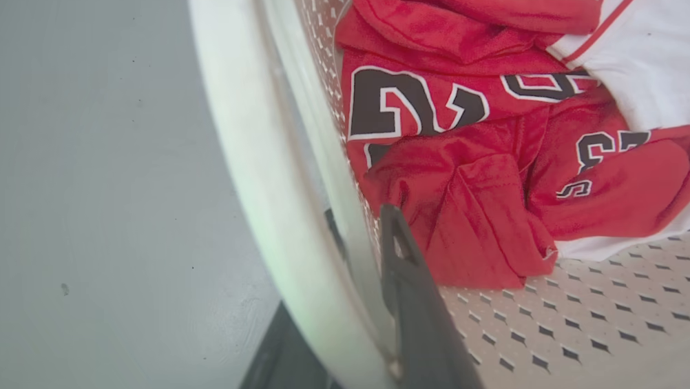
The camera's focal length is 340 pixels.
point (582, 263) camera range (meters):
0.198
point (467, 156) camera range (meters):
0.211
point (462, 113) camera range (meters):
0.201
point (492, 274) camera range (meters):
0.200
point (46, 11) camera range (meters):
0.402
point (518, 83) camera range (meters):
0.193
